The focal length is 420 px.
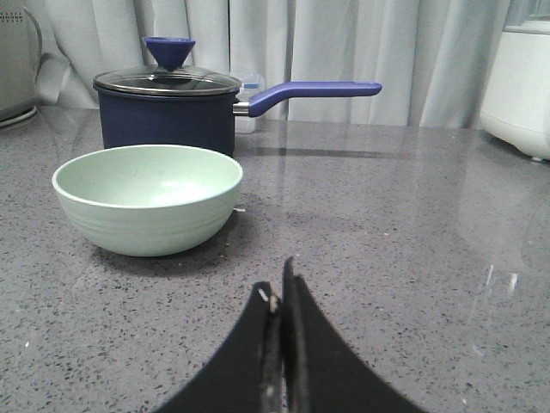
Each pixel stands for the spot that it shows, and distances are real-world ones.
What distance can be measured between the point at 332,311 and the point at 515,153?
0.470 m

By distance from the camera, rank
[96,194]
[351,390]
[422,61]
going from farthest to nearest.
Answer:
[422,61] > [96,194] > [351,390]

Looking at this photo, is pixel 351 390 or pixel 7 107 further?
pixel 7 107

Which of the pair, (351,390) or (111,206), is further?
(111,206)

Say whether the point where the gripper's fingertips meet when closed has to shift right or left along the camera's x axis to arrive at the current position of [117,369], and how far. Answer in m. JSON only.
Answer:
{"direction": "left", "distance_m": 0.080}

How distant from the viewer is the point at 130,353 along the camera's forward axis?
219 millimetres

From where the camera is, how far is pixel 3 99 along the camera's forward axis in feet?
1.975

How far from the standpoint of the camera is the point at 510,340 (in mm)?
238

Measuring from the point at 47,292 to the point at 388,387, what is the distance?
257mm

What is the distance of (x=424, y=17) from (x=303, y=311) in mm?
715

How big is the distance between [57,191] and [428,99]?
0.629m

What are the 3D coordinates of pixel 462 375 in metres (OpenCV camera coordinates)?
(0.092, 0.089, 0.213)

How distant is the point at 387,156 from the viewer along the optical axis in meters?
0.567

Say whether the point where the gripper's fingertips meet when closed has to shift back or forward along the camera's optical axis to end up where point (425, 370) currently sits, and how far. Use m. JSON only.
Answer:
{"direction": "forward", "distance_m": 0.098}

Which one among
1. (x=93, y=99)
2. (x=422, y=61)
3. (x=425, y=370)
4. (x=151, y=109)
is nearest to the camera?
(x=425, y=370)

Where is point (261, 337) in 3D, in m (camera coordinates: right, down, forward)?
(-0.003, 0.028, 0.084)

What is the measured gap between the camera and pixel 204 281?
11.03 inches

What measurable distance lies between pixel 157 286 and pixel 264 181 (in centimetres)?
21.2

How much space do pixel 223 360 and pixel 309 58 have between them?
690mm

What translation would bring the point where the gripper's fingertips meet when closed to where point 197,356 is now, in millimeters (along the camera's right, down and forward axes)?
(-42, 50, 101)

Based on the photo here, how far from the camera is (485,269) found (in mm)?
307

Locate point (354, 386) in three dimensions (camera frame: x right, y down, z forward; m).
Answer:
(0.012, 0.030, 0.067)

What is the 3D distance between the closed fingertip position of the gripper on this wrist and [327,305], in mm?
151

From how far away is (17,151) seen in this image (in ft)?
1.733

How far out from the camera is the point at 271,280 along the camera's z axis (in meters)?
0.284

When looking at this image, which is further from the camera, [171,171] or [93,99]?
[93,99]

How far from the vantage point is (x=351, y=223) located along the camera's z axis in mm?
370
